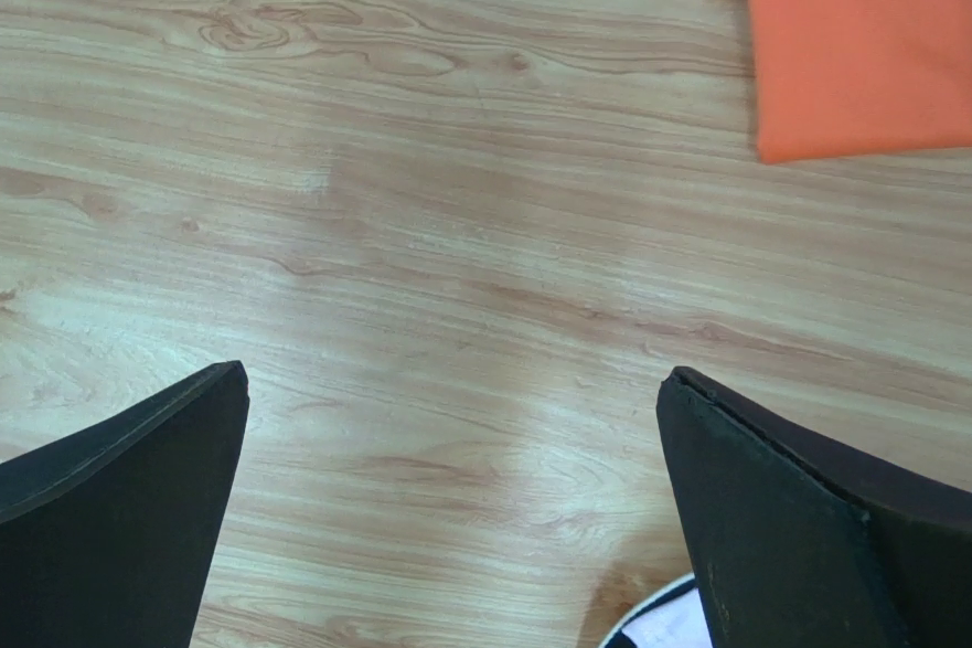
* **the orange cloth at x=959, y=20 fingertip range:** 12.4in
